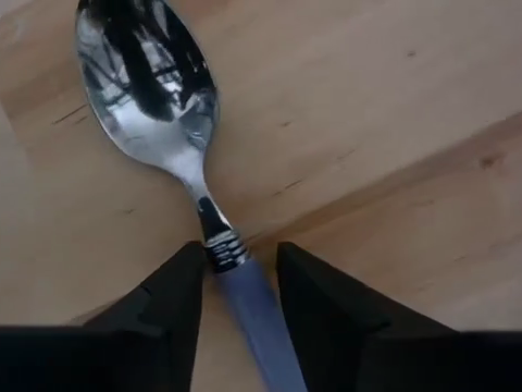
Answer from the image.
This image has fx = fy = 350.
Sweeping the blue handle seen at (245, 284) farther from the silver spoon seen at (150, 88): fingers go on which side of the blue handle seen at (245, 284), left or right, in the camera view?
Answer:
Left.
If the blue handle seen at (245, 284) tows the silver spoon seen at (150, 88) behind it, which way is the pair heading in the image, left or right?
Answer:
Right.
